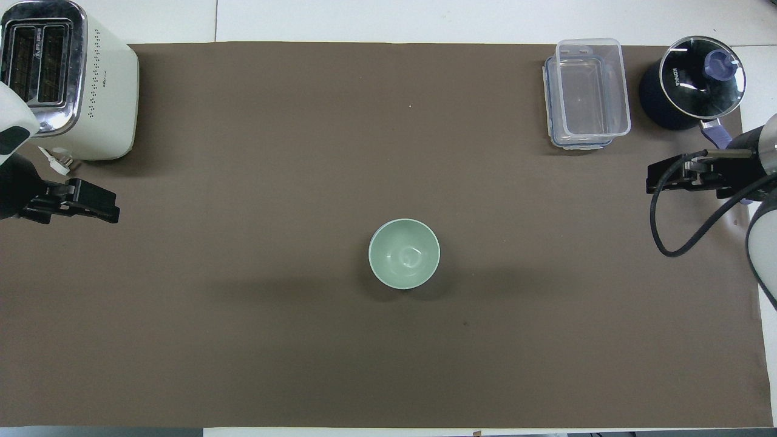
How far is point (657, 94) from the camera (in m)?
0.823
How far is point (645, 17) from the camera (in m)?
0.914
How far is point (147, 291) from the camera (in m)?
0.842
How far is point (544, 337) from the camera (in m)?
0.835
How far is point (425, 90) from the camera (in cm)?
88.8
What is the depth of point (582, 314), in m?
0.839
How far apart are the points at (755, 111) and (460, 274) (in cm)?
71.9
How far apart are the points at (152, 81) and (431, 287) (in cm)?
73.7
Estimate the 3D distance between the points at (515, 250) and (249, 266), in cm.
54.4
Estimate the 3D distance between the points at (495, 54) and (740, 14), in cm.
55.1
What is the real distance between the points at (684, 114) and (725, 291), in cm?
36.8
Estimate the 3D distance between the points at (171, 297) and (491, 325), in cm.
64.8
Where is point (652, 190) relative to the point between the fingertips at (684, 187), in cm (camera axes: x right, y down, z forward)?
-5.0, 0.5, -1.4
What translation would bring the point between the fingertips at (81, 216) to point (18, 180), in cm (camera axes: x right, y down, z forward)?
3.5, -3.5, -13.2
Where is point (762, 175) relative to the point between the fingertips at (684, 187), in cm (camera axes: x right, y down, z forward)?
-3.8, 0.0, -15.5
